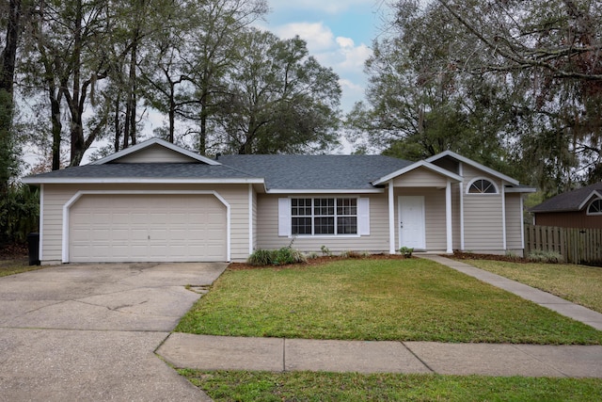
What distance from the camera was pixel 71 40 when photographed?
59.4ft

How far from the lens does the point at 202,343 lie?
476 centimetres

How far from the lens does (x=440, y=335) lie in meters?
5.25

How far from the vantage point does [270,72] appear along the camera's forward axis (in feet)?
97.2

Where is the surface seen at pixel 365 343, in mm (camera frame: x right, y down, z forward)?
(793, 1749, 4930)

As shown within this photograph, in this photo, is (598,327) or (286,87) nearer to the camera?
(598,327)

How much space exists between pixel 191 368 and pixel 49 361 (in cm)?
147

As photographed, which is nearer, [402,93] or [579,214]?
[579,214]

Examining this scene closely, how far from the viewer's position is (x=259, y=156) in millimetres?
17906

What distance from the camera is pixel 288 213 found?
14539 mm

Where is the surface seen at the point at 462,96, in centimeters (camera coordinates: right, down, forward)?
(514, -333, 1277)

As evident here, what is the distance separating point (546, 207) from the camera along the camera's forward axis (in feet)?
75.4

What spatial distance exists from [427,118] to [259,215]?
1592 cm

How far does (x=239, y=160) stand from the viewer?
1736 cm

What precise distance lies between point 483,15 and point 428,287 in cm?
519

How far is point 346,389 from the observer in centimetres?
355

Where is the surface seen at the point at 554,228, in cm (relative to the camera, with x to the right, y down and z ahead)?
(975, 105, 1540)

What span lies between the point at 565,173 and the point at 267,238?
41.2ft

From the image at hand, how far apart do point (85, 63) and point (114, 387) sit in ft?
60.5

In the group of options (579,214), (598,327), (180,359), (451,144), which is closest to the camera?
(180,359)

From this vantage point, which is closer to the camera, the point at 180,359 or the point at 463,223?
the point at 180,359

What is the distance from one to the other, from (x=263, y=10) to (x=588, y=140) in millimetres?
18724

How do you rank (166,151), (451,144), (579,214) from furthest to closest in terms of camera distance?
(451,144), (579,214), (166,151)
